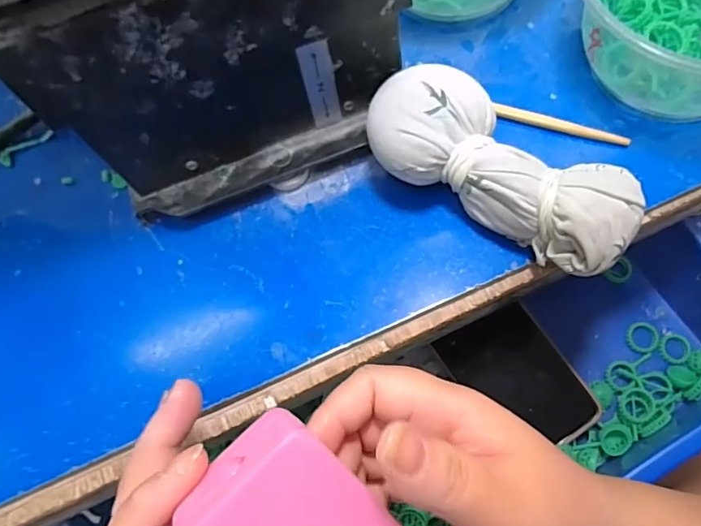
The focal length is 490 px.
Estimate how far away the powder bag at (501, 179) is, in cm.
24.2
